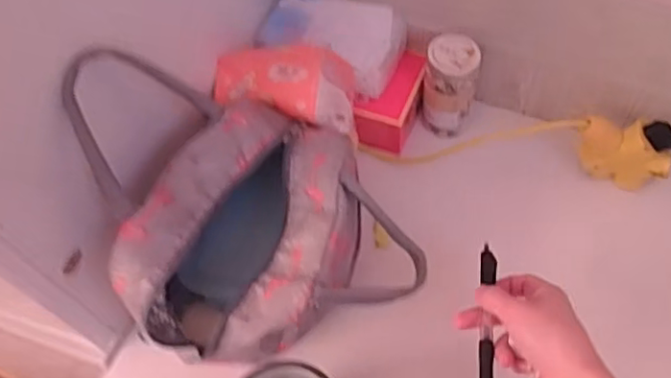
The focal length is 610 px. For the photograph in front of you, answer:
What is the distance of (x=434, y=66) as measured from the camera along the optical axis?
0.629 metres

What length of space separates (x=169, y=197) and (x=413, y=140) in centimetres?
31.5

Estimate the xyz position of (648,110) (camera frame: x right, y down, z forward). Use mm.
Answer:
(348, -86, 630)

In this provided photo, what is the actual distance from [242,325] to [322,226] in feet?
0.319

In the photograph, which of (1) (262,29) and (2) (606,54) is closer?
(2) (606,54)

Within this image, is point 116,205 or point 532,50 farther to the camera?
point 532,50

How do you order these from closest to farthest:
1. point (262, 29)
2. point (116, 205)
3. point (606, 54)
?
point (116, 205) → point (606, 54) → point (262, 29)

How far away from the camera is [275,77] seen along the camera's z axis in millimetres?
602

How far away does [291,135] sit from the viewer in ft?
1.844

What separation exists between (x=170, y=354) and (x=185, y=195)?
16.2 centimetres

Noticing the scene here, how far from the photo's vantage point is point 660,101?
2.008 ft

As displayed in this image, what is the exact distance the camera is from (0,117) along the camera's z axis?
511 millimetres

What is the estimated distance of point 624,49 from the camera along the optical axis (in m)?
0.589

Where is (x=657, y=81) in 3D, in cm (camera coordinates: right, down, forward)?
(33.8, -11.3, 59.2)

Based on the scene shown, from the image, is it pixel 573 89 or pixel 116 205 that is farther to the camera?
pixel 573 89

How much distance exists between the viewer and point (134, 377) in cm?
60.7

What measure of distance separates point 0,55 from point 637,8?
561 mm

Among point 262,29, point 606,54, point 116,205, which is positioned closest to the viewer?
point 116,205

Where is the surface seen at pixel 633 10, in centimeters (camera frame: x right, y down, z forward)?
(30.0, -18.0, 56.5)

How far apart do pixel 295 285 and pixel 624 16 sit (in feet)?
1.354

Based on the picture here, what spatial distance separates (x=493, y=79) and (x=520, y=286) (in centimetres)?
27.6

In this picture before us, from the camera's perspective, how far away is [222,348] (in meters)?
0.507

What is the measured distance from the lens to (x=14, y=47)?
522 millimetres
